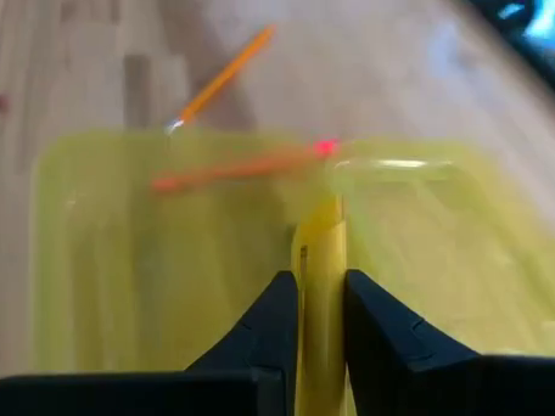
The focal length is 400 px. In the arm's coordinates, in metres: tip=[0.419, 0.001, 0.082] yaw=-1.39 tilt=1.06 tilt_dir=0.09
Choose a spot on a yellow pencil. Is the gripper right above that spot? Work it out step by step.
Yellow pencil: pixel (320, 260)
Going straight down, the gripper lands at: (317, 287)
Error right in the picture ≈ -0.003 m
Error up in the picture ≈ 0.001 m
Picture right, in the arm's axes = (cos(yaw), sin(yaw)) = (cos(-1.39), sin(-1.39)) = (0.180, -0.984)
Picture up, in the arm's axes = (-sin(yaw), cos(yaw)) = (0.984, 0.180)
Move = error right × picture right + error up × picture up = -0.003 × (0.180, -0.984) + 0.001 × (0.984, 0.180) = (0.000, 0.003) m
New position = tip + move = (0.419, 0.001) + (0.000, 0.003) = (0.419, 0.004) m
Distance to move = √(0.000² + 0.003²) = 0.003 m
Lined up (within 0.02 m)? 0.003 < 0.02, so yes
